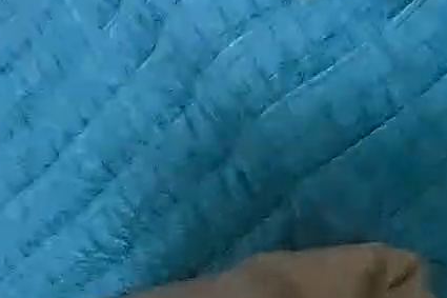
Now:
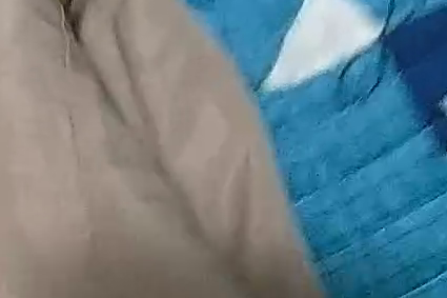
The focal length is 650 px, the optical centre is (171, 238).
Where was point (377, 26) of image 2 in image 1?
out of view
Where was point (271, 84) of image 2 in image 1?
out of view
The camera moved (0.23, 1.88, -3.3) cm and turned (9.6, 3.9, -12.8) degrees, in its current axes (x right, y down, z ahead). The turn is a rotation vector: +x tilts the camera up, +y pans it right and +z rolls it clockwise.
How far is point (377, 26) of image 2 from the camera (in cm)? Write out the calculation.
In image 1: out of view, so can't triangulate
Depth ≈ 17.2 cm
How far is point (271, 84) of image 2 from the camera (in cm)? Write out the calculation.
In image 1: out of view, so can't triangulate
Depth ≈ 18.5 cm
